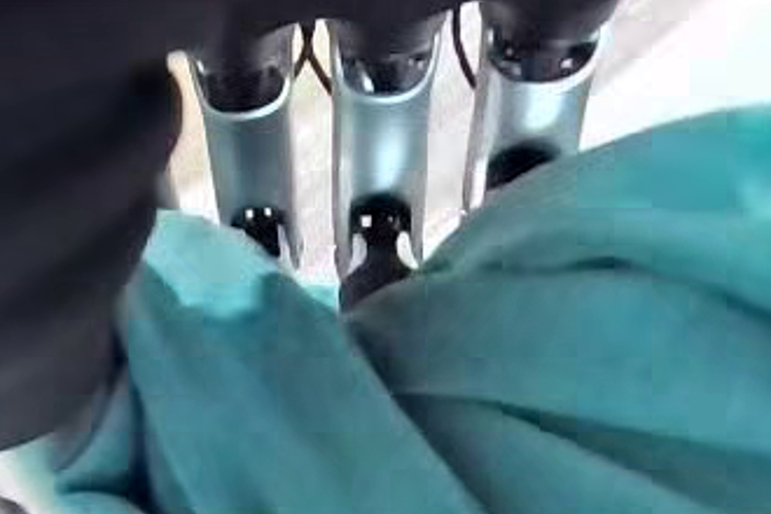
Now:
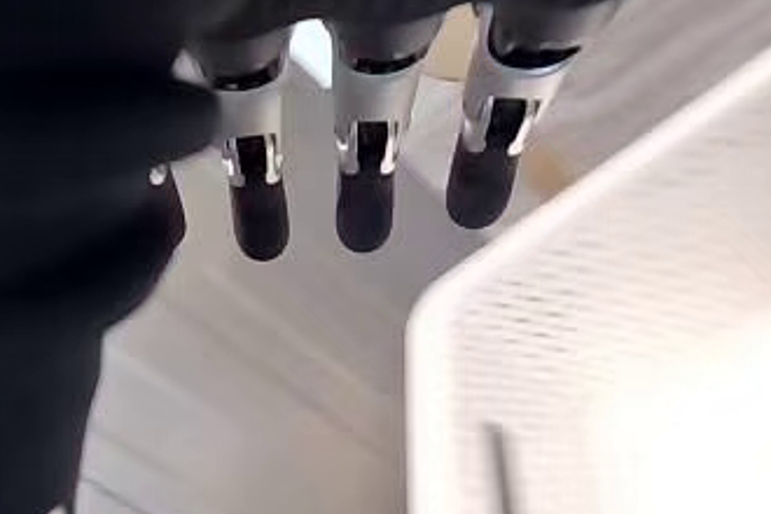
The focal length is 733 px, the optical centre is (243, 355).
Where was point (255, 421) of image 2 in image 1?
out of view
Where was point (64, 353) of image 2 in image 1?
on the gripper
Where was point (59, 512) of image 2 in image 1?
on the gripper
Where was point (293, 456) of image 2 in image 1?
out of view
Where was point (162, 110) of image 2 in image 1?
on the gripper
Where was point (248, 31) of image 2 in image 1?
on the gripper
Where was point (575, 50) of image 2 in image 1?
on the gripper
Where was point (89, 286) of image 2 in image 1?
on the gripper
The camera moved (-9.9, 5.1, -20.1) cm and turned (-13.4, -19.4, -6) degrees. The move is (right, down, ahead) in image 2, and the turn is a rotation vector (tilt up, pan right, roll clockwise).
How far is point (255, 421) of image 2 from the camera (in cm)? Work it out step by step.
Same point in image 1: out of view, so can't triangulate
Depth by eye ≈ 46.6 cm
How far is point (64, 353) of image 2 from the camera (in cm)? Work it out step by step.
Same point in image 1: it moves with the camera, so can't triangulate
Depth by eye ≈ 6.8 cm
